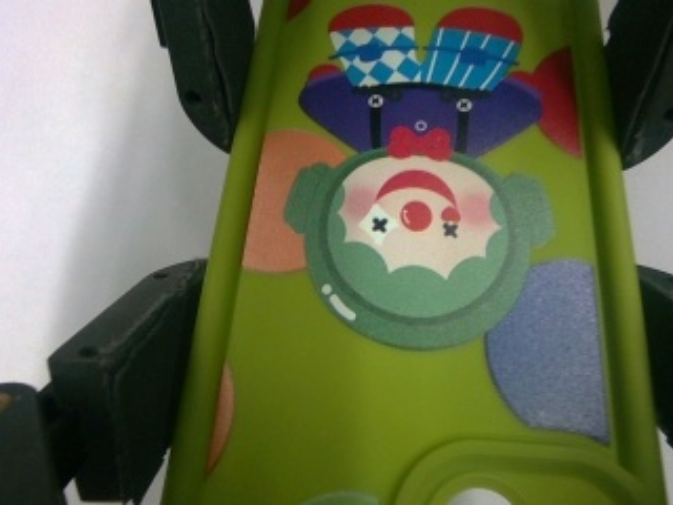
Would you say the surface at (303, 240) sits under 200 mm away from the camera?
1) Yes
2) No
1

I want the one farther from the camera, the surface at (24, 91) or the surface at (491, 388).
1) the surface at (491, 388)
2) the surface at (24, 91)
2

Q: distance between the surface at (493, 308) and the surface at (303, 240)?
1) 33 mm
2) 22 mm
1

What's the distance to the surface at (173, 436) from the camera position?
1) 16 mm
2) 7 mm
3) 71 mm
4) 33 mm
3

